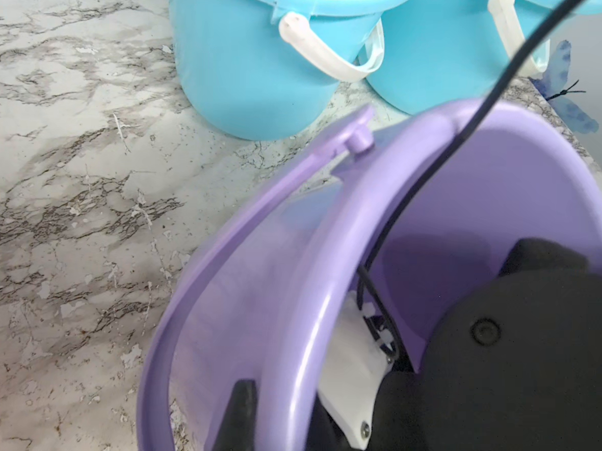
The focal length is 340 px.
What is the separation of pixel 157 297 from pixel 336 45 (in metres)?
0.23

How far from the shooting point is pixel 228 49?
23.6cm

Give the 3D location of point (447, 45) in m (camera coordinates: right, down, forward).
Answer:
(0.134, -0.159, 0.325)

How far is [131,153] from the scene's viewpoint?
1.005 ft

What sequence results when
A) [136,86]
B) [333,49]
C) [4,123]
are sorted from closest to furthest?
[333,49] → [4,123] → [136,86]

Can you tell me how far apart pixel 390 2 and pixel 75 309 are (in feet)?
0.98

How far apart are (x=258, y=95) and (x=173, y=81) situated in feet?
0.43

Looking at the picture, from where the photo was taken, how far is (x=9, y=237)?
0.824 feet

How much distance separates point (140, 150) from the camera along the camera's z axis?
0.31 m

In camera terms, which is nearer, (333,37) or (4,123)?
(333,37)

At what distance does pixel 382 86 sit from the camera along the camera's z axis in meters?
0.39

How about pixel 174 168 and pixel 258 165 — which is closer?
pixel 174 168

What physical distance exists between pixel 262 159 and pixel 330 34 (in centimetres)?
15.0

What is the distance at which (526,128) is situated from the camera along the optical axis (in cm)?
11.6

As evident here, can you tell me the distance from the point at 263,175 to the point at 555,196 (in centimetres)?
24.4

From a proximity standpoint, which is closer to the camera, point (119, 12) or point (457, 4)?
point (457, 4)

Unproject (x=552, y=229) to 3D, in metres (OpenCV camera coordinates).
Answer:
(0.104, 0.001, 0.157)

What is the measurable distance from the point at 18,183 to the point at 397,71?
0.38 metres

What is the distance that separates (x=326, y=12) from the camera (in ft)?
0.65

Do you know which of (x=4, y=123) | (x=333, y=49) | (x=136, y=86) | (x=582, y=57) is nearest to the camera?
(x=333, y=49)

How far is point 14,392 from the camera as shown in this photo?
0.732ft

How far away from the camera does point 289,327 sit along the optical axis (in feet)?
0.23

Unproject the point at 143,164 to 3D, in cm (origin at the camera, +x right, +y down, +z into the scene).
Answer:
(-14.9, -5.4, 30.6)
